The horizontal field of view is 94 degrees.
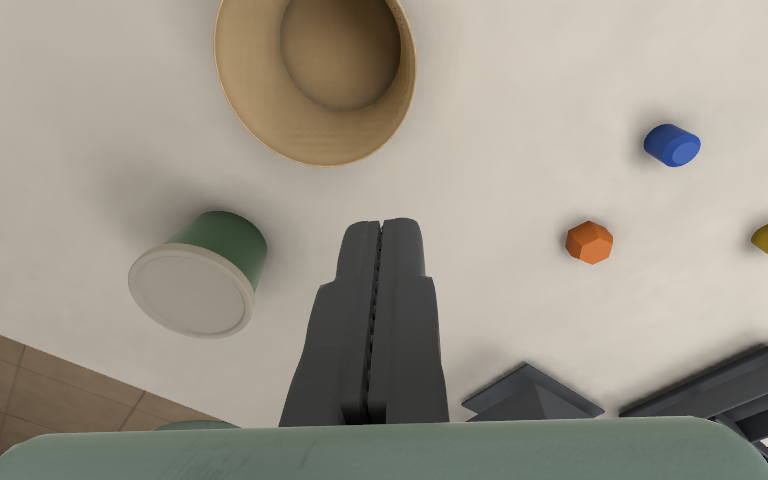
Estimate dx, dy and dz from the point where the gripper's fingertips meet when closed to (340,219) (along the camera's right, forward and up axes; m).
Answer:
(-0.040, 0.190, 0.005)

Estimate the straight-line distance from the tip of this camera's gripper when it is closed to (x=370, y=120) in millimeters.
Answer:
123

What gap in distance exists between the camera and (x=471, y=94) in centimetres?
26.0

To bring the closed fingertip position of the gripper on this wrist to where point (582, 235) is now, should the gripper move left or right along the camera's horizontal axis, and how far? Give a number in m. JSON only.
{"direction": "right", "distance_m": 0.167}

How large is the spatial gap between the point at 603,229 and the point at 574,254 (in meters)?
0.032

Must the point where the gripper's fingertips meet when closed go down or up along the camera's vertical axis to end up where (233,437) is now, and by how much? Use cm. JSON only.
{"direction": "down", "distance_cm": 3.7}

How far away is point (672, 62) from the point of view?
244 millimetres

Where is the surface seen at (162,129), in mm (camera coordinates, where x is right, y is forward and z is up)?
(-174, 284, 87)

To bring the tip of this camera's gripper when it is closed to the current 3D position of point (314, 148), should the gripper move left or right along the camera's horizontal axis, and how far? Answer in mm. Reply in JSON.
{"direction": "left", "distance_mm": 43}

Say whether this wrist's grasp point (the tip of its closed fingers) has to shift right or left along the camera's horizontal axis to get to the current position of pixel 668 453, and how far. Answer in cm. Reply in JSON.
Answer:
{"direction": "right", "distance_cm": 2.6}

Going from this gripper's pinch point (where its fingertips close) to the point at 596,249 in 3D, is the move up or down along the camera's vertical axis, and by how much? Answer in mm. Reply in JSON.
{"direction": "down", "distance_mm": 22}

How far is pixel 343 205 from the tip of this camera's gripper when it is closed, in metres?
0.186

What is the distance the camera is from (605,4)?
227 millimetres

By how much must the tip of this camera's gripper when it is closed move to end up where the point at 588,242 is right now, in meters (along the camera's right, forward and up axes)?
(0.169, 0.168, -0.016)

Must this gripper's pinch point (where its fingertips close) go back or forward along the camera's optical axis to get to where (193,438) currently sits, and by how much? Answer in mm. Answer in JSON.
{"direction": "back", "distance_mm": 91}

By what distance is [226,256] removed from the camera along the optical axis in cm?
27.7

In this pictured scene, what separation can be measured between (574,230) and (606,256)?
0.109 ft

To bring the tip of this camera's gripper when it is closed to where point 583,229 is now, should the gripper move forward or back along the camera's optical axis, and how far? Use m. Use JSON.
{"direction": "forward", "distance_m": 0.177}

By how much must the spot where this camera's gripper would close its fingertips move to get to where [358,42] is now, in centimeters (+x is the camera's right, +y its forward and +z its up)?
(-1.8, 10.8, 11.9)

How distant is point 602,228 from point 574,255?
0.033 metres
